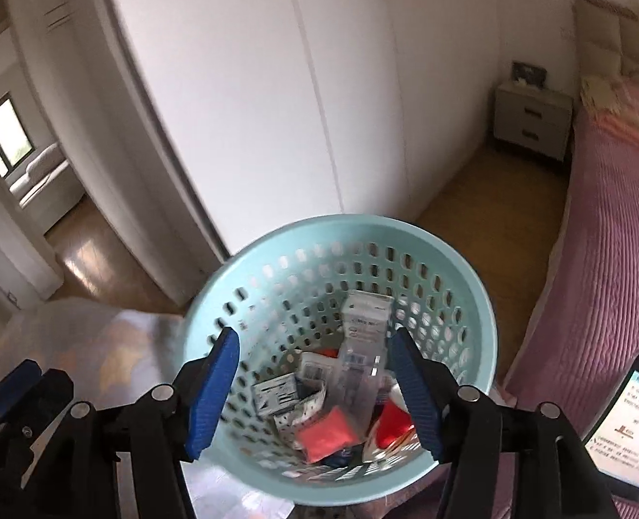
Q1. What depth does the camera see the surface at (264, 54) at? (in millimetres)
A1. 474 millimetres

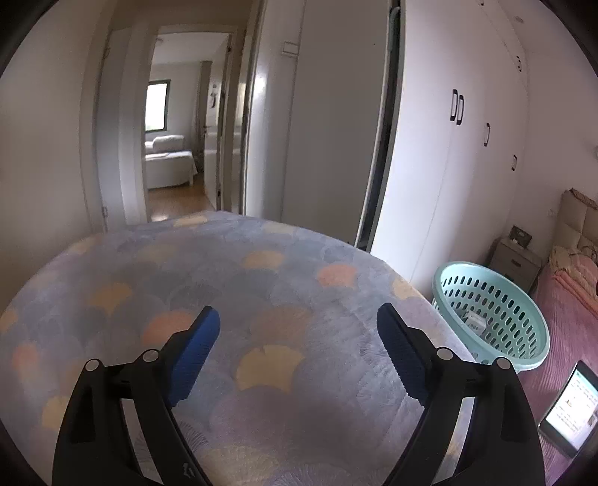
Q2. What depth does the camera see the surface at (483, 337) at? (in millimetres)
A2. 368 millimetres

